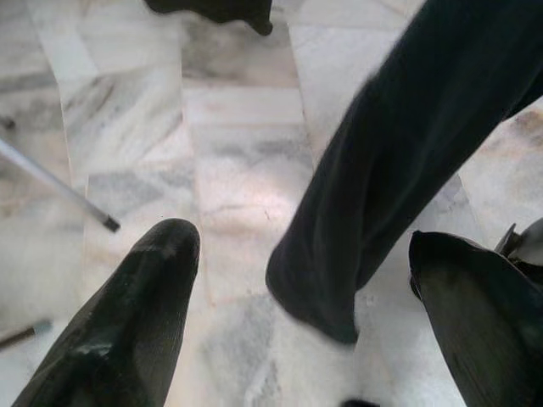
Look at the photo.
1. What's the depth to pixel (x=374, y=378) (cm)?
64.4
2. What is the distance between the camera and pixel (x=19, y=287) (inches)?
30.1
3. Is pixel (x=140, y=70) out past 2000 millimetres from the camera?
No
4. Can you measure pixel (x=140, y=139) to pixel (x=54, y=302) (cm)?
42.4
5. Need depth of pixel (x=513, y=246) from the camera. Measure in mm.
408
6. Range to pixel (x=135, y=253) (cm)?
7.5
